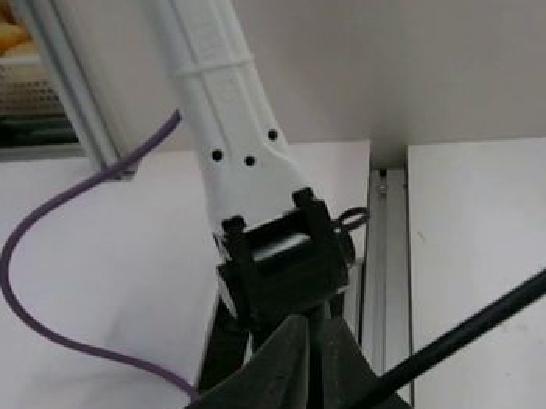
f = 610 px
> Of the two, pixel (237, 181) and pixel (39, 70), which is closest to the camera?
pixel (237, 181)
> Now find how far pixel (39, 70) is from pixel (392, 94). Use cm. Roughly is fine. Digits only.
45
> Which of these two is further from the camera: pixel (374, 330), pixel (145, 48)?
pixel (145, 48)
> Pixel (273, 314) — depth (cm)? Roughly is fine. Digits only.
38
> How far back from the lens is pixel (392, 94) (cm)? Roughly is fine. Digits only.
65
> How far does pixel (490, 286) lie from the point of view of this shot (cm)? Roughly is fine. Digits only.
50
